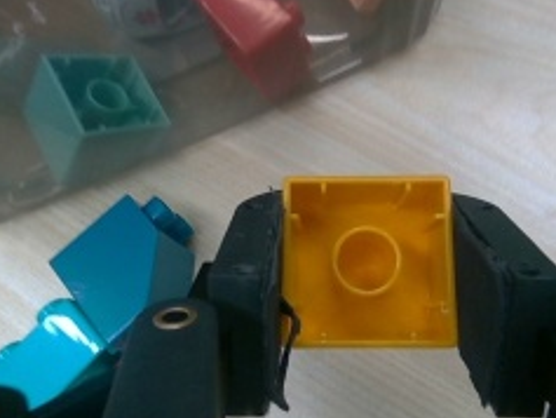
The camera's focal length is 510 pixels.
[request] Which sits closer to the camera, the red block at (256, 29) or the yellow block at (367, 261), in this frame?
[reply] The yellow block
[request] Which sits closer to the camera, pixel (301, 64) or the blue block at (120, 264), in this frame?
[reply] The blue block at (120, 264)
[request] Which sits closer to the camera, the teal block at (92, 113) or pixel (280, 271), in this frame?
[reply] Pixel (280, 271)
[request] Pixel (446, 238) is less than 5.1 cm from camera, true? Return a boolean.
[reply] False
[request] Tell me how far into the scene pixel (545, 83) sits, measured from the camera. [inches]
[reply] 6.7 in
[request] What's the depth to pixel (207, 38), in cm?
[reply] 19.1 cm
